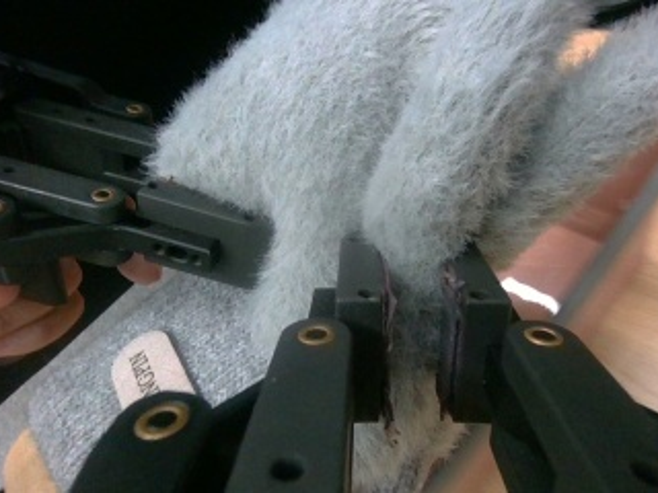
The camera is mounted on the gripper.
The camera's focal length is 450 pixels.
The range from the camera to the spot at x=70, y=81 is 16.2 cm.
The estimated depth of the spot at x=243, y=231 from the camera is 11.1 cm.
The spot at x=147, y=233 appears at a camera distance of 12.8 cm.
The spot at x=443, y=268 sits 8.6 cm from the camera.
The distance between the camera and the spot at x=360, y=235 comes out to 9.5 cm.
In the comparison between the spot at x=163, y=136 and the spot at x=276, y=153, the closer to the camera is the spot at x=276, y=153.
